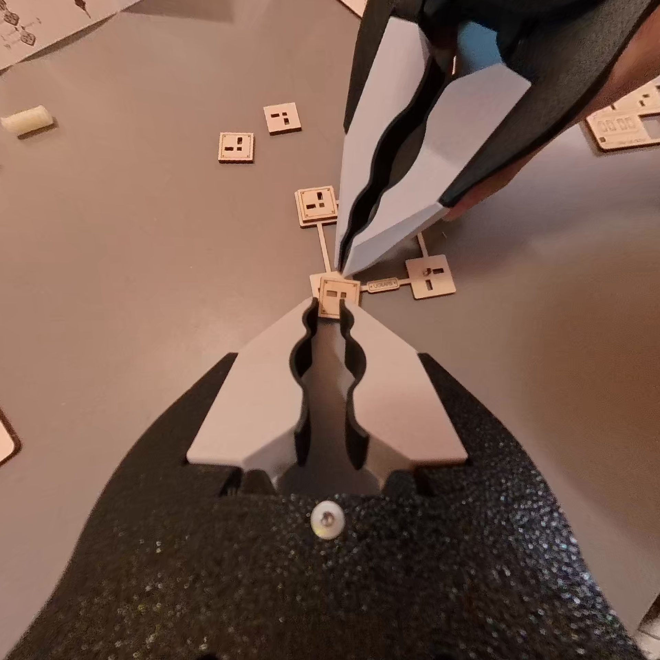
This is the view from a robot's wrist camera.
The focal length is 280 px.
the point at (x=572, y=39) observed depth - 3.1 inches
depth reading for the point at (x=511, y=460) - 2.5 inches
measured depth of the point at (x=408, y=31) - 4.1 inches
the point at (x=35, y=498) depth (from camera) - 5.3 inches
point-to-point distance the point at (x=511, y=460)–the point at (x=408, y=31) - 5.8 inches
